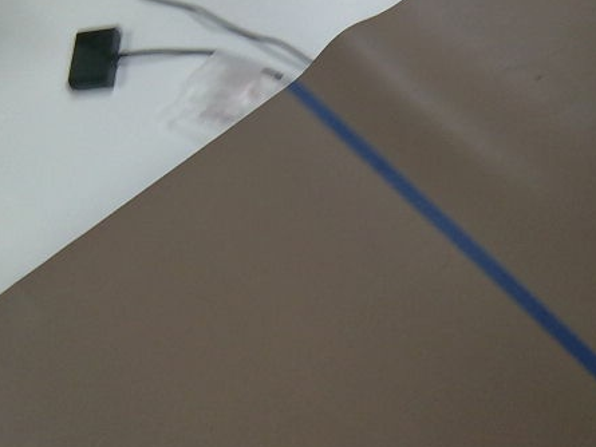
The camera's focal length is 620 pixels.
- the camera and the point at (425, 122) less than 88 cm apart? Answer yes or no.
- yes
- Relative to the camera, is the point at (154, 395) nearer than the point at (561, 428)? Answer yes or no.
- no
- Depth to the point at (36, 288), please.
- 41.0 cm, roughly.
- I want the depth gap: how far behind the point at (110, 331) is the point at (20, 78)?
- Estimated 24.2 cm.
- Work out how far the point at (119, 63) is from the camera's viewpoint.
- The depth is 61.1 cm.
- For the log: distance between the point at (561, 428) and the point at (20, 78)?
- They're about 57.2 cm apart.
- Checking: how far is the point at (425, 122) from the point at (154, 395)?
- About 23.8 cm, straight-line.
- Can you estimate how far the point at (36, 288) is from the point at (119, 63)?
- They're about 27.9 cm apart.
